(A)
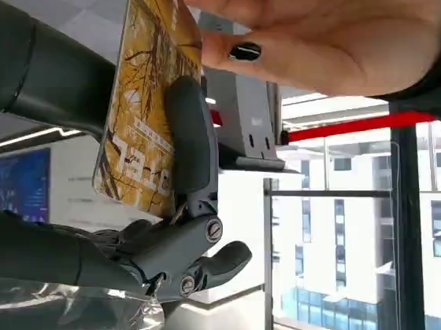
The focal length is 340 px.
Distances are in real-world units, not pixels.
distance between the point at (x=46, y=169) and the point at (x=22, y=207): 3.5 feet
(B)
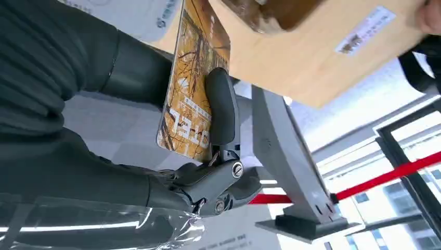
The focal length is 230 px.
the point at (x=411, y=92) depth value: 8.0 feet
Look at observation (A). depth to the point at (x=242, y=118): 4.0 feet
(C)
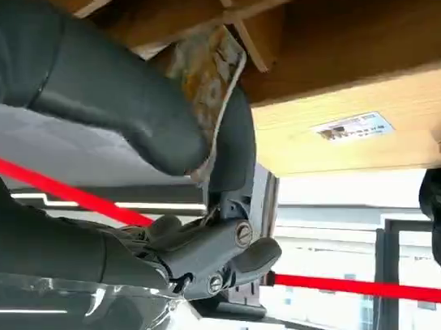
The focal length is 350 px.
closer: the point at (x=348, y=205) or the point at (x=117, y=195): the point at (x=348, y=205)
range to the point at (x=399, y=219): 10.5 feet
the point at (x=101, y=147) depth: 10.1 feet
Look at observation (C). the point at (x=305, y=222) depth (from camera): 11.8 feet
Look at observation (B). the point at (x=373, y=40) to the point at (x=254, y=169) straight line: 10.3 feet
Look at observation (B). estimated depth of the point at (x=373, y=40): 1.3 feet
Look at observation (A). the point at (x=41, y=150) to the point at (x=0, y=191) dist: 6.7 feet
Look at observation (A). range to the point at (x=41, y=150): 18.7 feet
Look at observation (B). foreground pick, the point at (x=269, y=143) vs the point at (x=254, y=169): the point at (x=269, y=143)
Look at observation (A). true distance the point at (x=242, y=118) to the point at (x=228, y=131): 0.2 feet
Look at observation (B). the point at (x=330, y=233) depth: 3.1 feet
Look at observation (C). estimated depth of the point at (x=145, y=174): 11.9 feet
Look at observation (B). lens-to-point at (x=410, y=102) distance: 8.7 feet
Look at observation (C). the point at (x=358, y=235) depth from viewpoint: 11.9 feet
